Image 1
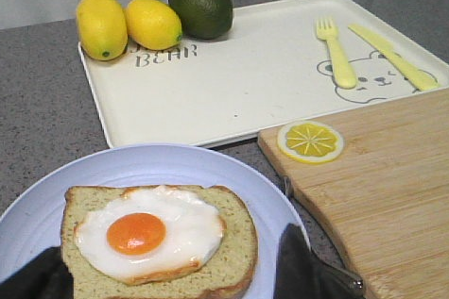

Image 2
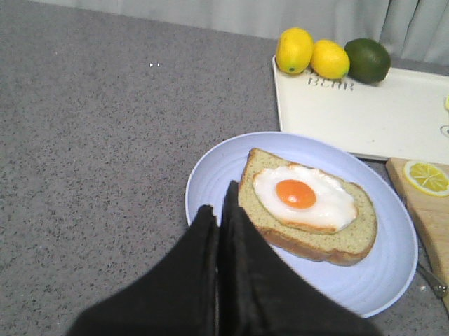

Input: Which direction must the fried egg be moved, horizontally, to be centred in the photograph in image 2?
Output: left
